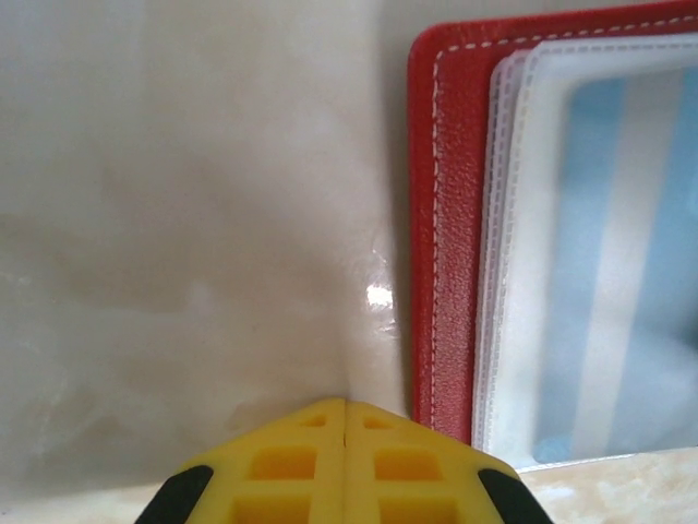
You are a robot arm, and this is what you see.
- Of pixel (577, 413) and pixel (242, 231), which is a longer way from the camera?
= pixel (577, 413)
- Find the depth of pixel (670, 347). Answer in m.
= 0.096
- How far apart are pixel (630, 312) and pixel (630, 223) in real space, point to point, in m?
= 0.022
- Not the pixel distance, the real one: how far is pixel (670, 347) from pixel (577, 413), in m?
= 0.025
- From the camera, how far is pixel (610, 365), in m?
= 0.096
- Estimate how far pixel (112, 372) lies from pixel (242, 231) in the physical scene. Answer in m.
= 0.034
- What's the distance from my viewpoint to pixel (630, 312), in m?
= 0.089
